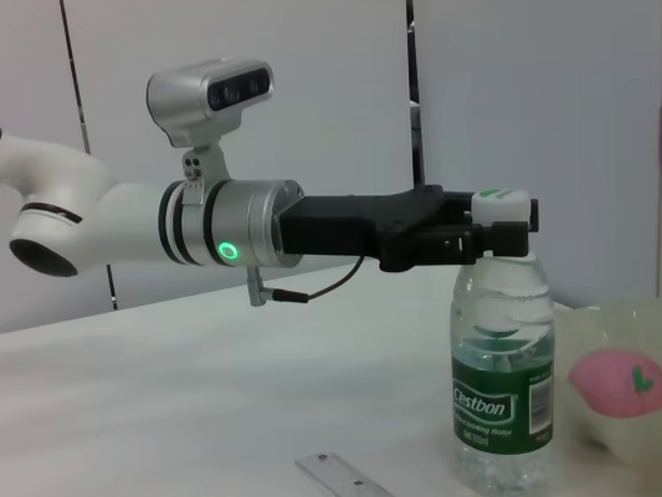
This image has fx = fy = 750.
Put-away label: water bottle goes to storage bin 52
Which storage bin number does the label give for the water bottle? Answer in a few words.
Storage bin 52
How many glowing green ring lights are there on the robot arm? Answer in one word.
One
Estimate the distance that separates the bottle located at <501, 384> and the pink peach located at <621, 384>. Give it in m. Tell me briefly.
It's about 0.102m.
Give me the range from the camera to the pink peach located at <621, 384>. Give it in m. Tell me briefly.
The depth is 0.486m.
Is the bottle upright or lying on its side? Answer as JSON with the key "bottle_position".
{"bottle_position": "upright"}
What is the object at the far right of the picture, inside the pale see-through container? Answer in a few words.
A pink, peach-like object
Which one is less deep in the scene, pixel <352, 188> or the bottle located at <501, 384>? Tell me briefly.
That would be the bottle located at <501, 384>.
